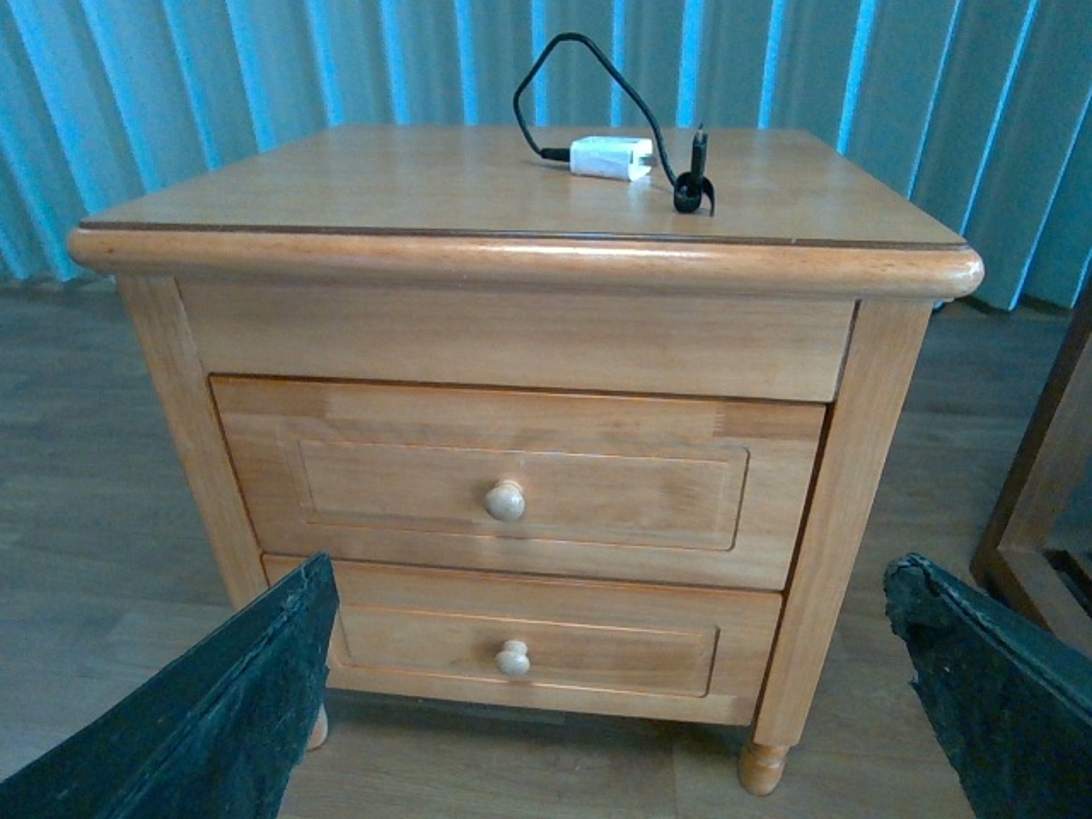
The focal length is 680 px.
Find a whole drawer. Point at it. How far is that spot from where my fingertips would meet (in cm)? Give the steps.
Where the fingertips would meet: pixel (600, 570), depth ≈ 10.0 cm
Whole drawer: pixel (676, 490), depth ≈ 43.8 cm
Ahead = object depth - fingertip depth = 43.8 - 10.0 = 33.8 cm
Right of the fingertips ≈ 7.5 cm
Down from the fingertips ≈ 2.4 cm
Straight-line distance = √(ahead² + right² + down²) = √(33.8² + 7.5² + 2.4²) = 34.7 cm
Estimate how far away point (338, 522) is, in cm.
48.8
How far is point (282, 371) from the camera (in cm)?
42.6
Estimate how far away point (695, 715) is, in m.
0.558
